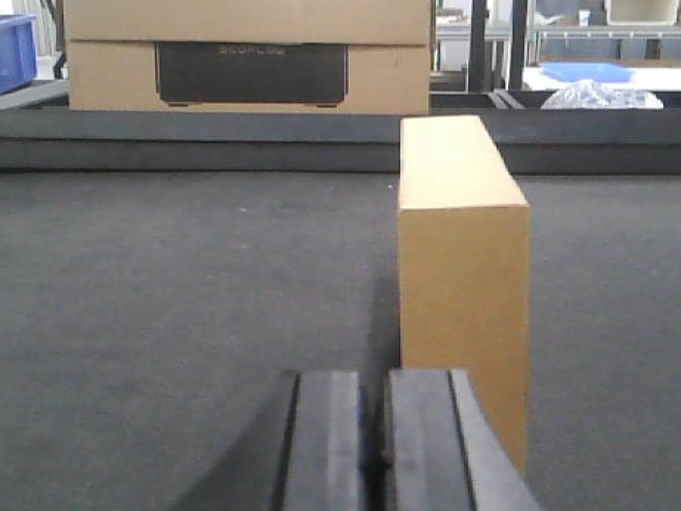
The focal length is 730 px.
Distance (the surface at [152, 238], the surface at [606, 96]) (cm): 127.7
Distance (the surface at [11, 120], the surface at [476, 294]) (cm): 81.8
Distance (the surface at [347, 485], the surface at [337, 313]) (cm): 46.2
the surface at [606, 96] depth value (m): 1.651
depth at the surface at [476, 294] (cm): 30.5
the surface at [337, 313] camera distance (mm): 551
